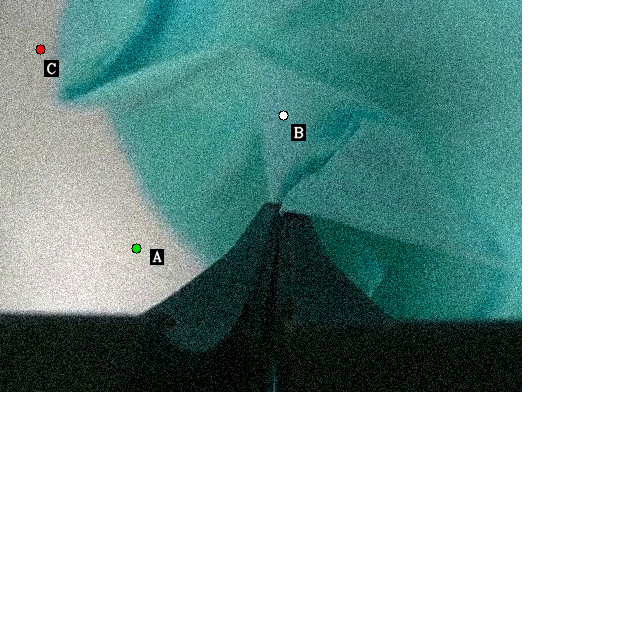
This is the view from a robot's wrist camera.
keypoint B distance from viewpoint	15 centimeters
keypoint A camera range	21 centimeters
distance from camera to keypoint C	19 centimeters
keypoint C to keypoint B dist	9 centimeters
